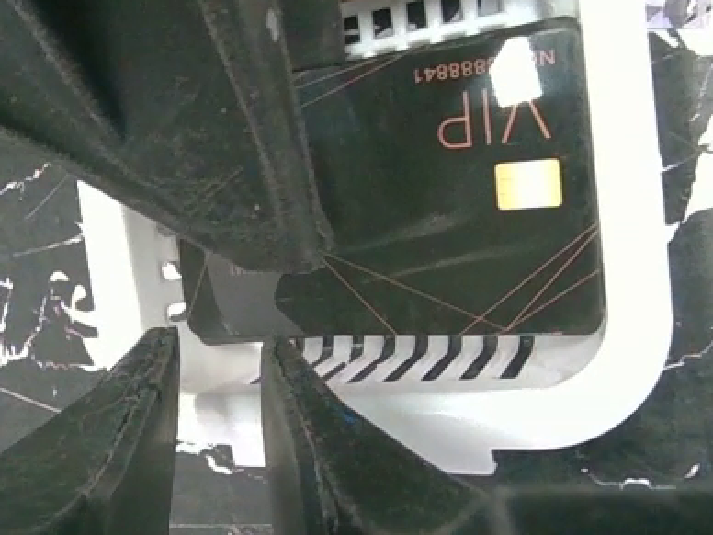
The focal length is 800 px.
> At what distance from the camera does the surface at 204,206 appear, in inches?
Around 4 in.
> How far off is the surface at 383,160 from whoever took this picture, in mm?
Around 161 mm.
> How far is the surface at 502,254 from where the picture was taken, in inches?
Around 6 in.
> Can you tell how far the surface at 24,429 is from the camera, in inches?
Around 9 in.
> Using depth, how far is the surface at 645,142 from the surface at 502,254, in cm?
Around 4 cm.
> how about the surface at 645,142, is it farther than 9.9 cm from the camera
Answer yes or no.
Yes.
